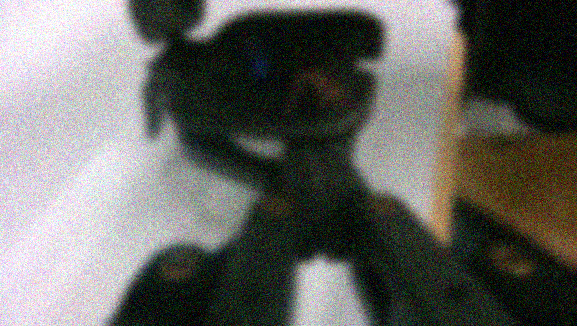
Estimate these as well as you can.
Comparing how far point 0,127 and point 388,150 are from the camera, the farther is point 388,150.
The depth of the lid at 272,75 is 0.133 m.
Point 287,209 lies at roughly 0.075 m from the camera.
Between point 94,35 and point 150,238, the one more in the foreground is point 150,238.
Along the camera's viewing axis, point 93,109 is 0.199 m out.
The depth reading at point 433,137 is 0.259 m.
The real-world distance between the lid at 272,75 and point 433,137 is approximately 0.185 m.
